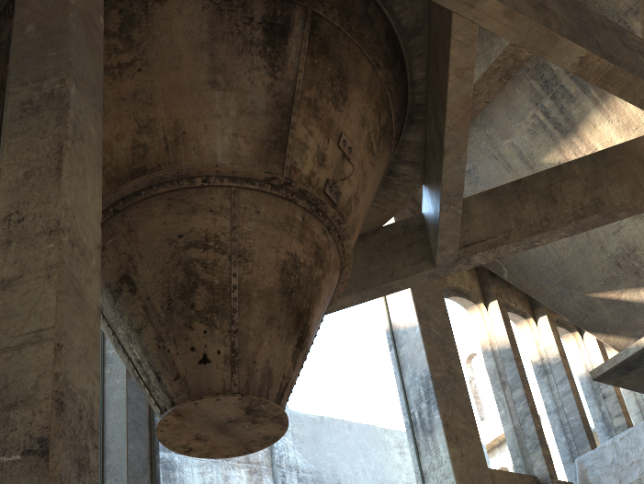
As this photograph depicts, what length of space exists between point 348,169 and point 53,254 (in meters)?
2.93

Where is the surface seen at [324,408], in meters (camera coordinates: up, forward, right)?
(-5.57, 26.93, 0.11)

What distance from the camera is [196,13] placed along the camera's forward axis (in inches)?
205

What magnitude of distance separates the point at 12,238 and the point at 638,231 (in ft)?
28.4

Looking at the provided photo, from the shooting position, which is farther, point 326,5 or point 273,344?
point 326,5

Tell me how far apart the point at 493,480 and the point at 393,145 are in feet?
15.5

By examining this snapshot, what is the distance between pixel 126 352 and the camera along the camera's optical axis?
502 cm

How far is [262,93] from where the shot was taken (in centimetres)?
520

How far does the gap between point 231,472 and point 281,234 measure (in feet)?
150

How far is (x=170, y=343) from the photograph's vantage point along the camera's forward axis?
475cm

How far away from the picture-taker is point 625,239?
1026 centimetres

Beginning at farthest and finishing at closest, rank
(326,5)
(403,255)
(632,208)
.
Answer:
1. (403,255)
2. (632,208)
3. (326,5)

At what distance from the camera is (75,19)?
12.8ft

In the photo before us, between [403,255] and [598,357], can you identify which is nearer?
[403,255]

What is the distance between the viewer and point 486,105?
35.9ft

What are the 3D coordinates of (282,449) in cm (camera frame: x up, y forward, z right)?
(-1333, 5104, -253)

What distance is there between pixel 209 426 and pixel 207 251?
106 cm

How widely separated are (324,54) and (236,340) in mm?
1996

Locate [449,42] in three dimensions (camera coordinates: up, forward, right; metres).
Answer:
(1.25, 5.55, 0.81)

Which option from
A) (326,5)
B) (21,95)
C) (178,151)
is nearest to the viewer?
(21,95)

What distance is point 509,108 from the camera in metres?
10.8

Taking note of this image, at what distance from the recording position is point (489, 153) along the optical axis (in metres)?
11.1

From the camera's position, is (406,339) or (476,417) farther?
(476,417)
